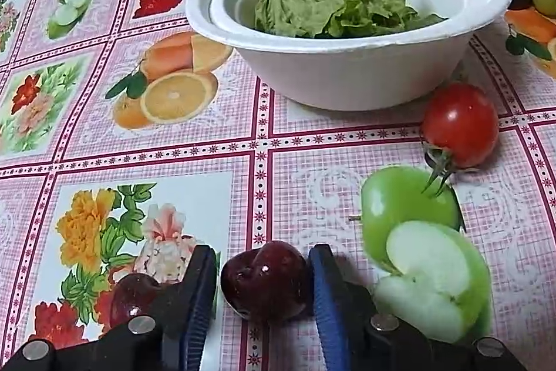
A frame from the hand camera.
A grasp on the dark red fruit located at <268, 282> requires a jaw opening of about 1 in.
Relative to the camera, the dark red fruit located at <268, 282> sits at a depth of 4 in.
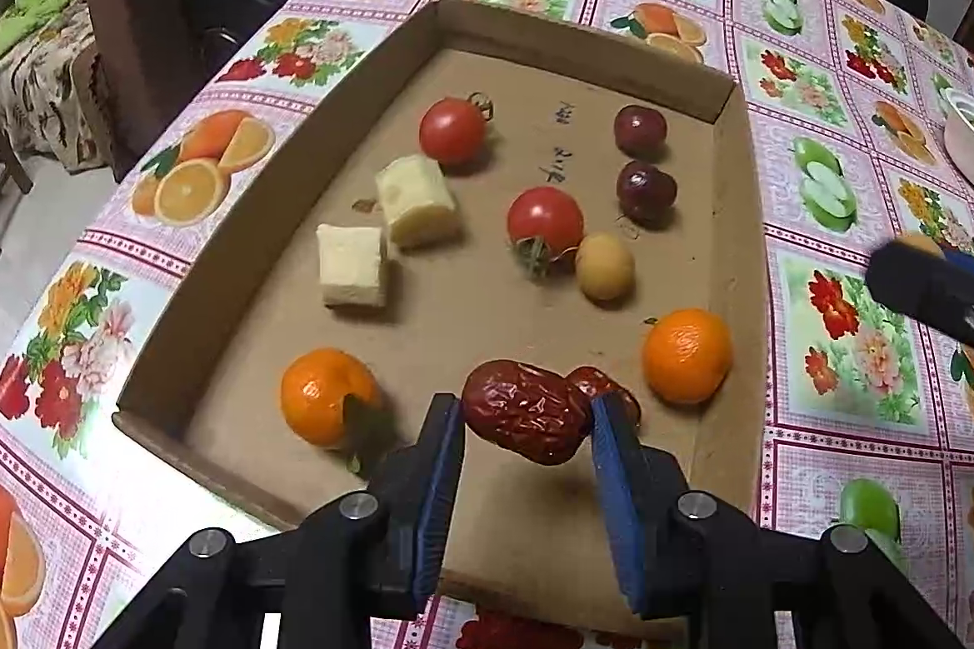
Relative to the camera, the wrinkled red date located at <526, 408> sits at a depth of 5 in.
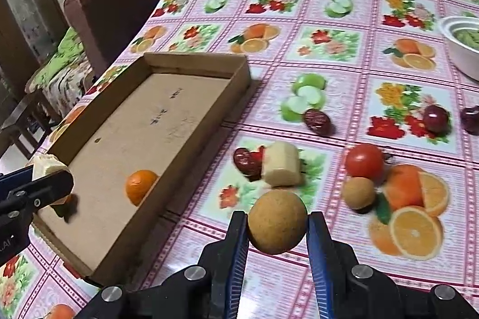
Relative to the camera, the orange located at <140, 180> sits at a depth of 9 in.
